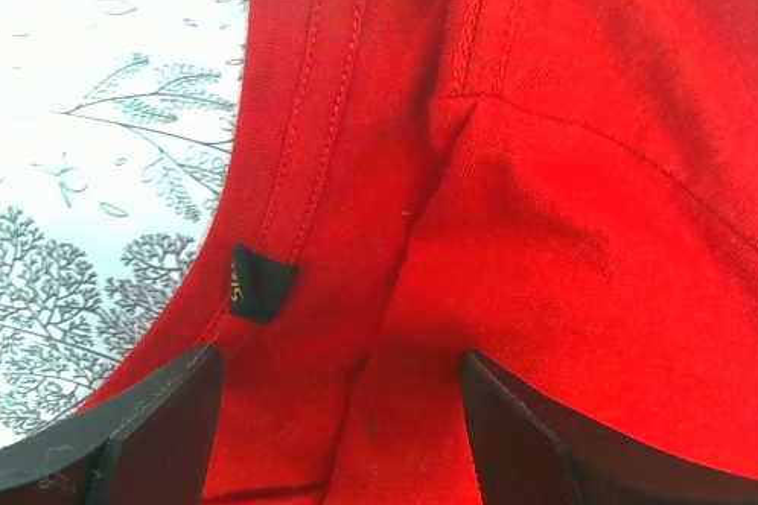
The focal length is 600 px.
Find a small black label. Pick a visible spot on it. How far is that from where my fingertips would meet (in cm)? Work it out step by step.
Where the fingertips would meet: pixel (335, 363), depth: about 14.9 cm
Small black label: pixel (264, 279), depth: about 14.3 cm
Ahead = object depth - fingertip depth = 14.3 - 14.9 = -0.6 cm
Right of the fingertips: about -1.7 cm
Down from the fingertips: about -2.1 cm
Straight-line distance = sqrt(ahead^2 + right^2 + down^2) = sqrt((-0.6)^2 + (-1.7)^2 + (-2.1)^2) = 2.8 cm
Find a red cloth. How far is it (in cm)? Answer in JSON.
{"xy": [541, 145], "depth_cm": 13.1}
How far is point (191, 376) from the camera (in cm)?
12.5
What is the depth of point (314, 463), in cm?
16.3
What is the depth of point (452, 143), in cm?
13.2
